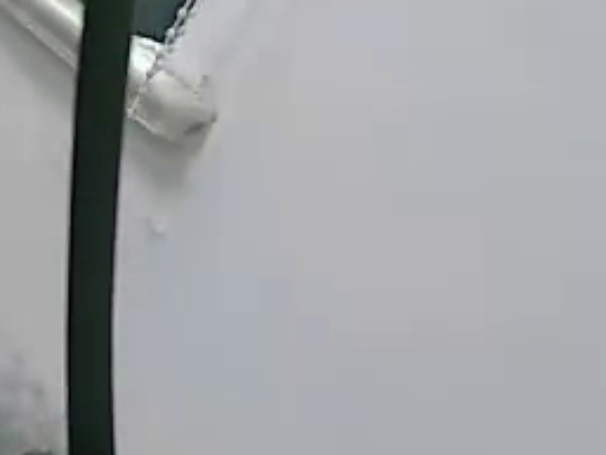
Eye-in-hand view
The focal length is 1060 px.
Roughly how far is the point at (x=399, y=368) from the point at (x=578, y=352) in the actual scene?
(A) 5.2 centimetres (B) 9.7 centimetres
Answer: B
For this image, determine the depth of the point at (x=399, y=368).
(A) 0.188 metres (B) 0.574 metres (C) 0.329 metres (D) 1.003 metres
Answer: B
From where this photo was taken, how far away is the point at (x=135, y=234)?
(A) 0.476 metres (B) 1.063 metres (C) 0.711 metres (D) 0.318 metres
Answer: C
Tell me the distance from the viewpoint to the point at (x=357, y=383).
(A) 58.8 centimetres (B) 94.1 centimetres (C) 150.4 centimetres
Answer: A
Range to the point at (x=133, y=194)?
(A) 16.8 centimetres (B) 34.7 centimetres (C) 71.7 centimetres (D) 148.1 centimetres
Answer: C
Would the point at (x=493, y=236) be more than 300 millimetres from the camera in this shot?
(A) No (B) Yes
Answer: B
